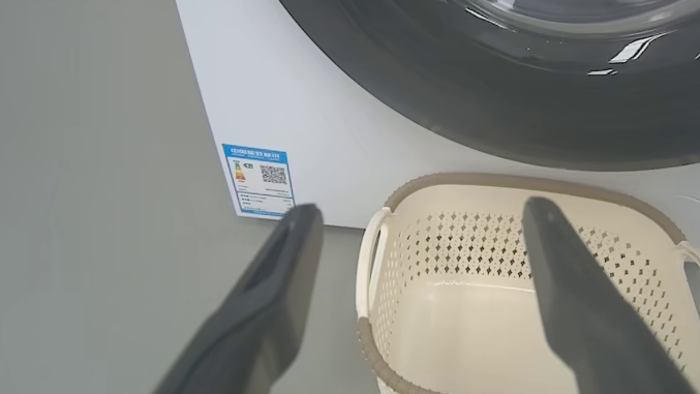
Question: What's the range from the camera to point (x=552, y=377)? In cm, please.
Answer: 47 centimeters

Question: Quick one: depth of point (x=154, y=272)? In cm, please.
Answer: 58 centimeters

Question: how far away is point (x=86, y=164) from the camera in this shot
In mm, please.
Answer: 699 millimeters

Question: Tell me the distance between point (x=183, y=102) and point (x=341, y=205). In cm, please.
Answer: 32 centimeters

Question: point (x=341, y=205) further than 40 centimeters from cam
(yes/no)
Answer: Yes

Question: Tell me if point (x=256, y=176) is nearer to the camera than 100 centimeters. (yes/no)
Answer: Yes

